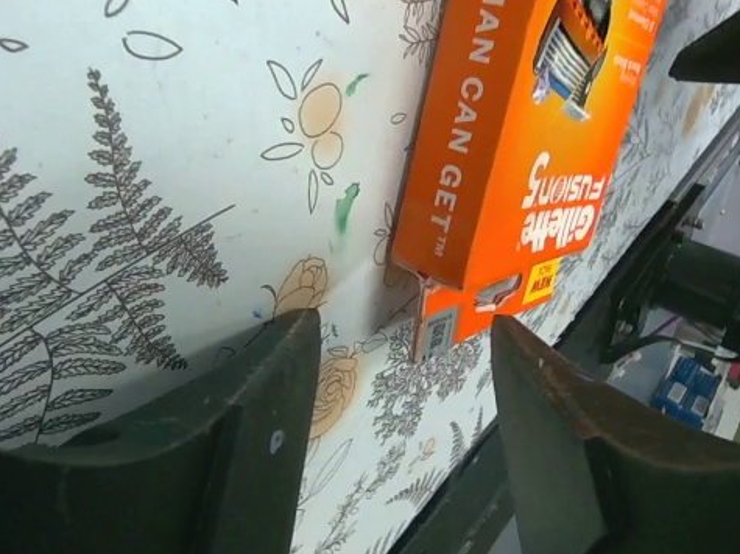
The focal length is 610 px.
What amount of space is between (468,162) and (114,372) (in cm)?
9.2

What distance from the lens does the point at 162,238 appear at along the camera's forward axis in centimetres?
11.2

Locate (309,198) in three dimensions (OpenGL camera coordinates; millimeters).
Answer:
(-13, 18, -138)

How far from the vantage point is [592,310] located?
37.8cm

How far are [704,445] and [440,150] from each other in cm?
10.3

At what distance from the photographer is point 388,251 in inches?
6.76

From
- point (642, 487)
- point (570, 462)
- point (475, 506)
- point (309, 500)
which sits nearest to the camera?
point (642, 487)

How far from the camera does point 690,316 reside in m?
0.470

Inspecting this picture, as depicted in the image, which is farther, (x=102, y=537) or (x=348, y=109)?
(x=348, y=109)

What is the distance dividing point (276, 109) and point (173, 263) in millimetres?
36

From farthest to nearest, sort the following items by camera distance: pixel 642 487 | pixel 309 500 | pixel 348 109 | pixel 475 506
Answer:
1. pixel 475 506
2. pixel 309 500
3. pixel 348 109
4. pixel 642 487

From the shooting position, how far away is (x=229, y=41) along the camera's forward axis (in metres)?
0.106

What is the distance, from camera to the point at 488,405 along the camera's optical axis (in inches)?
11.42

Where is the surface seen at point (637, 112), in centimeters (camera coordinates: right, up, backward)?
(14.0, 8.6, -30.6)

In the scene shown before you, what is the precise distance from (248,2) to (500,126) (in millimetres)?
67

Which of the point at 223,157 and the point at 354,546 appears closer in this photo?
the point at 223,157

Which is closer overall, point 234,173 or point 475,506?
point 234,173

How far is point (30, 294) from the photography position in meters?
0.097

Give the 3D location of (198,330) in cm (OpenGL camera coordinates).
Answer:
(-3.5, -1.1, -12.8)

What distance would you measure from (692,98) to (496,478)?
278 mm

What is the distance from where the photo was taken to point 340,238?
0.501 feet

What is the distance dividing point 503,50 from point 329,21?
0.044 metres

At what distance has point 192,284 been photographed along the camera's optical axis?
0.398ft
